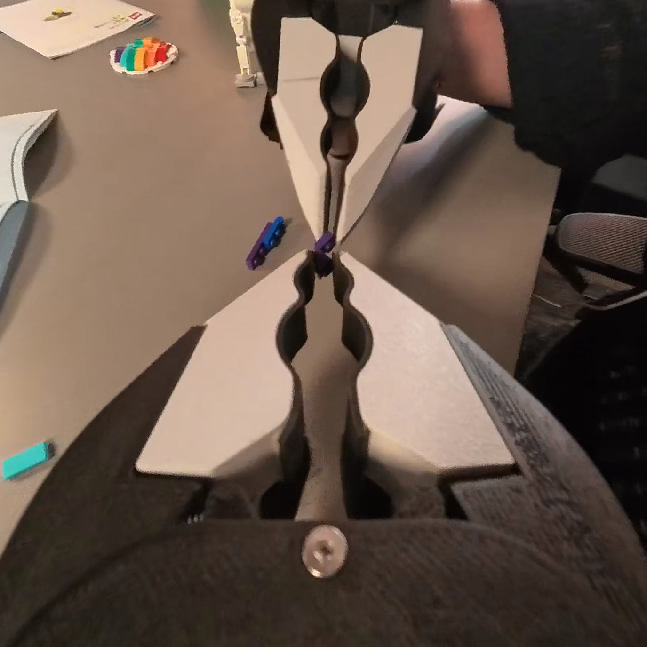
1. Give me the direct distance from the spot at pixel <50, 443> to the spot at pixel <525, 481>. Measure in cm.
The distance is about 18.7 centimetres.
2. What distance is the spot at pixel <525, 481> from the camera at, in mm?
I'd estimate 64 millimetres.
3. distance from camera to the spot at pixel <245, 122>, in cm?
Its depth is about 29.5 centimetres.
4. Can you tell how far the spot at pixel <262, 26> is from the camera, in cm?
About 15.7 centimetres from the camera.
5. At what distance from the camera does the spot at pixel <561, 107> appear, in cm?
Approximately 25.2 centimetres.
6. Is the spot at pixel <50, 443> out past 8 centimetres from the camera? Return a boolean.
true
